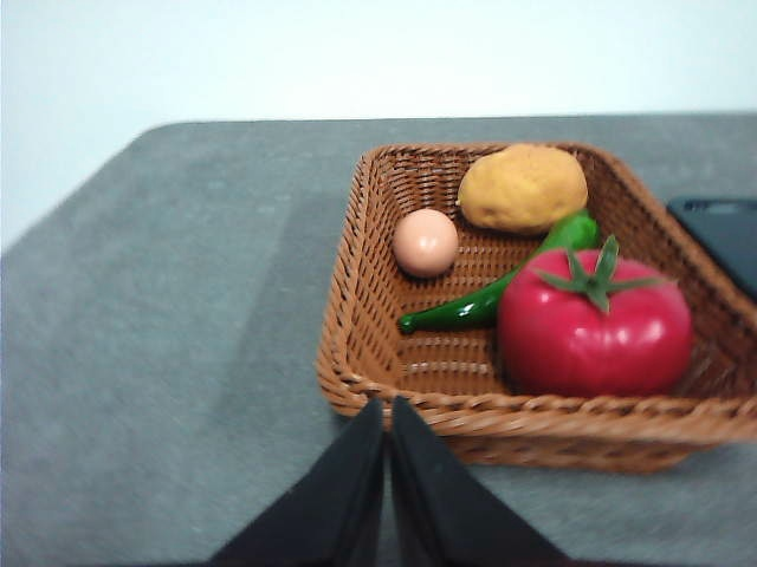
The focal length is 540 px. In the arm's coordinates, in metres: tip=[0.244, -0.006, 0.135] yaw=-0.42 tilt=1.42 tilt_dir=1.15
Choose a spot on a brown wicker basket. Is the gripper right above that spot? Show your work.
Brown wicker basket: pixel (355, 295)
Going straight down, the gripper lands: below the image
Offset right in the image ~ -0.017 m
Offset up in the image ~ 0.134 m
Image right, in the arm's axes = (cos(yaw), sin(yaw)) = (cos(-0.42), sin(-0.42)) = (0.913, -0.408)
Image up, in the arm's axes = (-sin(yaw), cos(yaw)) = (0.408, 0.913)
Move = offset right * image right + offset up * image up = -0.017 * (0.913, -0.408) + 0.134 * (0.408, 0.913) = (0.039, 0.129) m
New position = tip + move = (0.244, -0.006) + (0.039, 0.129) = (0.283, 0.123) m
Length of the move = sqrt(0.039**2 + 0.129**2) = 0.135 m
Lined up (within 0.02 m)? 0.135 >= 0.02, so no
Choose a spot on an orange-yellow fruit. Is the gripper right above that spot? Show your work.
Orange-yellow fruit: pixel (523, 184)
Going straight down, the gripper lands: below the image
Offset right in the image ~ 0.092 m
Offset up in the image ~ 0.265 m
Image right, in the arm's axes = (cos(yaw), sin(yaw)) = (cos(-0.42), sin(-0.42)) = (0.913, -0.408)
Image up, in the arm's axes = (-sin(yaw), cos(yaw)) = (0.408, 0.913)
Move = offset right * image right + offset up * image up = 0.092 * (0.913, -0.408) + 0.265 * (0.408, 0.913) = (0.192, 0.204) m
New position = tip + move = (0.244, -0.006) + (0.192, 0.204) = (0.436, 0.198) m
Length of the move = sqrt(0.192**2 + 0.204**2) = 0.280 m
Lined up (within 0.02 m)? 0.280 >= 0.02, so no
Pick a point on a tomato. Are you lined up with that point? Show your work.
Tomato: pixel (595, 326)
Going straight down, the gripper lands: below the image
Offset right in the image ~ 0.085 m
Offset up in the image ~ 0.093 m
Image right, in the arm's axes = (cos(yaw), sin(yaw)) = (cos(-0.42), sin(-0.42)) = (0.913, -0.408)
Image up, in the arm's axes = (-sin(yaw), cos(yaw)) = (0.408, 0.913)
Move = offset right * image right + offset up * image up = 0.085 * (0.913, -0.408) + 0.093 * (0.408, 0.913) = (0.116, 0.050) m
New position = tip + move = (0.244, -0.006) + (0.116, 0.050) = (0.360, 0.044) m
Length of the move = sqrt(0.116**2 + 0.050**2) = 0.126 m
Lined up (within 0.02 m)? 0.126 >= 0.02, so no
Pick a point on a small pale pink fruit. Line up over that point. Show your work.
Small pale pink fruit: pixel (425, 241)
Going straight down, the gripper lands: below the image
Offset right in the image ~ 0.023 m
Offset up in the image ~ 0.216 m
Image right, in the arm's axes = (cos(yaw), sin(yaw)) = (cos(-0.42), sin(-0.42)) = (0.913, -0.408)
Image up, in the arm's axes = (-sin(yaw), cos(yaw)) = (0.408, 0.913)
Move = offset right * image right + offset up * image up = 0.023 * (0.913, -0.408) + 0.216 * (0.408, 0.913) = (0.109, 0.188) m
New position = tip + move = (0.244, -0.006) + (0.109, 0.188) = (0.353, 0.182) m
Length of the move = sqrt(0.109**2 + 0.188**2) = 0.217 m
Already lined up (within 0.02 m)? 0.217 >= 0.02, so no
